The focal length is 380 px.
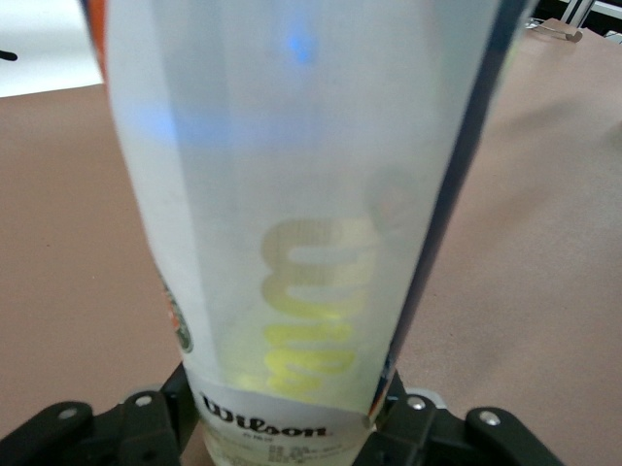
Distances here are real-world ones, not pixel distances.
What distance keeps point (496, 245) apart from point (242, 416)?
0.271 metres

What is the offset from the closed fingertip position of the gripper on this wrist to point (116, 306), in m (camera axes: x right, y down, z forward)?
(-0.104, -0.022, 0.051)

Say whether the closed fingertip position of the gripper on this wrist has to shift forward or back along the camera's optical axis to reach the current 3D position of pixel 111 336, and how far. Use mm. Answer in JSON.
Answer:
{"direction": "forward", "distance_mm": 37}

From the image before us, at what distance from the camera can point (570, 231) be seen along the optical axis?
335 millimetres

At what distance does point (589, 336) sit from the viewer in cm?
25.0

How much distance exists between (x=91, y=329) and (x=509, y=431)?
0.661 feet

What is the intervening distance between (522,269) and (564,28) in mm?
944

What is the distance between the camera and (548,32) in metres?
0.903

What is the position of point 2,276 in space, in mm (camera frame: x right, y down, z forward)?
(-183, 23, 219)

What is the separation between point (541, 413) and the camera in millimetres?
205

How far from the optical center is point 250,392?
0.293 ft

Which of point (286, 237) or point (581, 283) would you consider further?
point (581, 283)

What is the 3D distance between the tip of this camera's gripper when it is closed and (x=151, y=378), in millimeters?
76

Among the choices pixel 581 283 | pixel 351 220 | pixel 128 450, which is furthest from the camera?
pixel 581 283

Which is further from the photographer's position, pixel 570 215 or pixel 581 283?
pixel 570 215

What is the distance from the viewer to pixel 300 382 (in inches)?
3.36

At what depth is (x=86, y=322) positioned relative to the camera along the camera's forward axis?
0.673 feet

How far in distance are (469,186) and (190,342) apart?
338 millimetres

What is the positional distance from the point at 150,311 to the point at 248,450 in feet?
0.441

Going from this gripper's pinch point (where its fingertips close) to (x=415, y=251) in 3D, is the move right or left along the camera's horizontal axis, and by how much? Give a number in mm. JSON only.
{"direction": "right", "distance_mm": 29}

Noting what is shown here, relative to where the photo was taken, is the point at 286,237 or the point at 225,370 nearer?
the point at 286,237

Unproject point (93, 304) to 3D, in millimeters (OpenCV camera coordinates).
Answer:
(-126, 39, 214)

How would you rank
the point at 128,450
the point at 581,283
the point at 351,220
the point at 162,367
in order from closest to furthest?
the point at 351,220 → the point at 128,450 → the point at 162,367 → the point at 581,283

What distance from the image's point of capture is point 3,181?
0.908 ft

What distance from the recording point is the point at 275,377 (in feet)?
0.277

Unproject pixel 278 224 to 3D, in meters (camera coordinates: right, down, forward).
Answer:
(-0.006, -0.002, 0.063)

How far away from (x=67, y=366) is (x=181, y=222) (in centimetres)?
17.1
